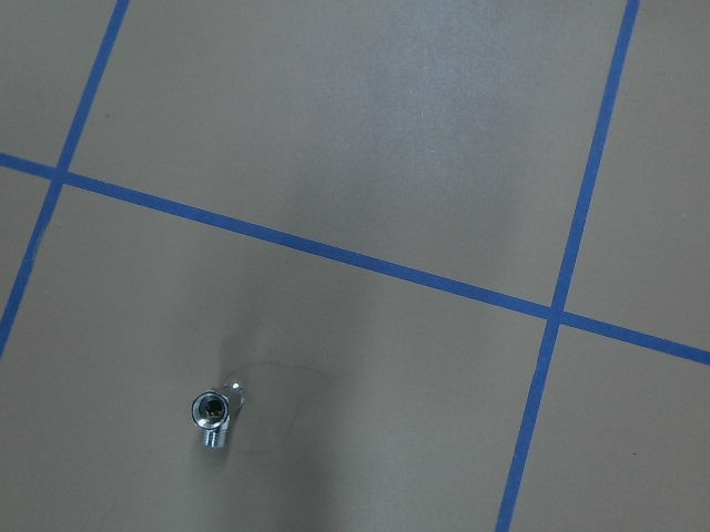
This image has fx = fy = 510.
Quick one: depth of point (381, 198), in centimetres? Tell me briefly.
The camera is separated from point (381, 198) by 40.3 cm.
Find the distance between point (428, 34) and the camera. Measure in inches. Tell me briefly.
Looking through the camera, point (428, 34) is about 16.4 in away.
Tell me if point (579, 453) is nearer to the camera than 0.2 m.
No.
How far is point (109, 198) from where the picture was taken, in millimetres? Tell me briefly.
Point (109, 198) sits 403 mm from the camera.
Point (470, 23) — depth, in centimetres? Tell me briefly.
In this image, the depth of point (470, 23) is roughly 41.8 cm.
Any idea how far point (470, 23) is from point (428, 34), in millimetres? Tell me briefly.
The vector from point (470, 23) to point (428, 34) has a length of 36 mm.
